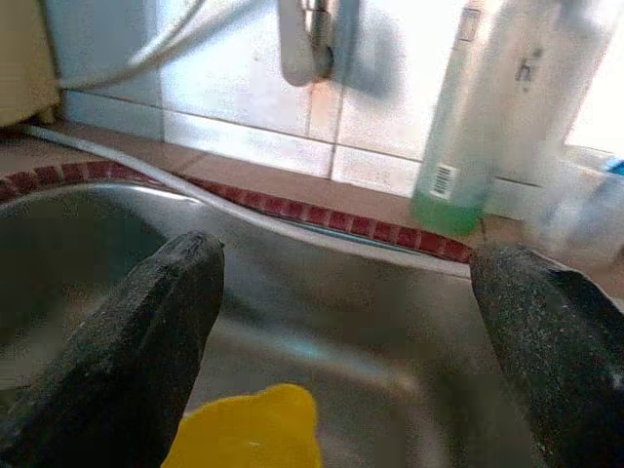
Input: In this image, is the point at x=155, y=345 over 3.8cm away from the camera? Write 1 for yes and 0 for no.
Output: 1
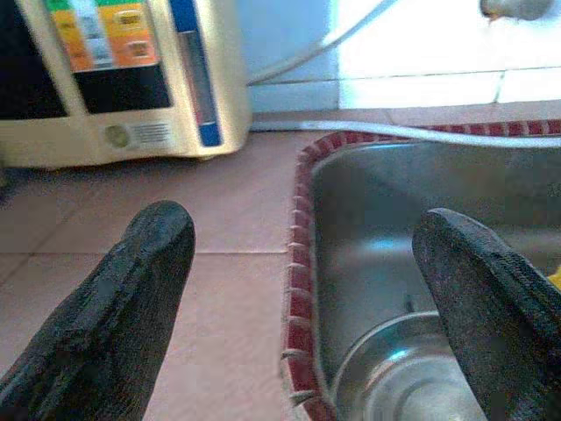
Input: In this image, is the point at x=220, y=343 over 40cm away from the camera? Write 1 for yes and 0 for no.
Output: 0
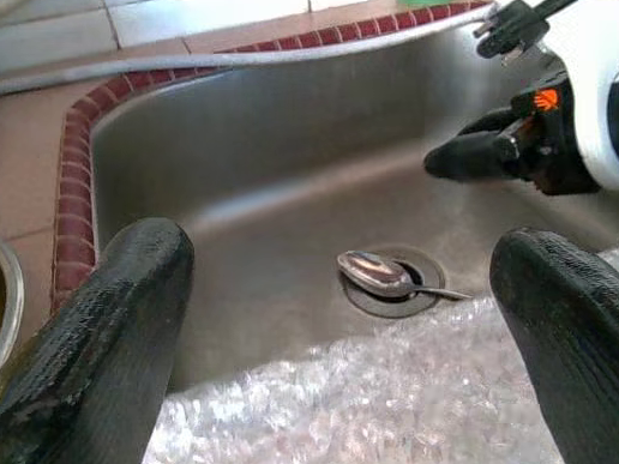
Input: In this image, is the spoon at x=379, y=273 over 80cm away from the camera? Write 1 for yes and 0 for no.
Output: 0
